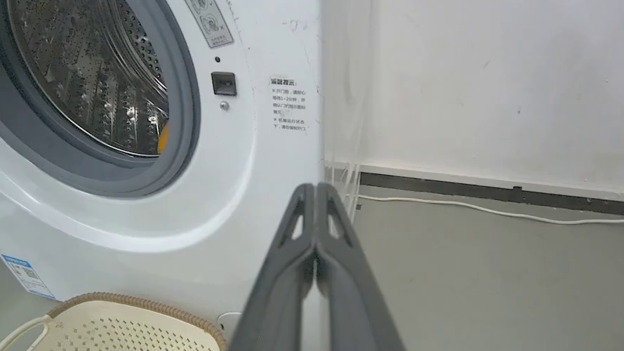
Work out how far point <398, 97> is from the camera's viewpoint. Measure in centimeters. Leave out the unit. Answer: 79.7
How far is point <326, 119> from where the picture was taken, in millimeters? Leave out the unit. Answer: 324
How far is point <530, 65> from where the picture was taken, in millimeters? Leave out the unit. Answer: 705
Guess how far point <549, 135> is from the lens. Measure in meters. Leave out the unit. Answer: 0.761
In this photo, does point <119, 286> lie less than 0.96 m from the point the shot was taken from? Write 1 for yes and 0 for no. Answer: 1
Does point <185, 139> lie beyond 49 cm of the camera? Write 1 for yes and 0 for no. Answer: 0
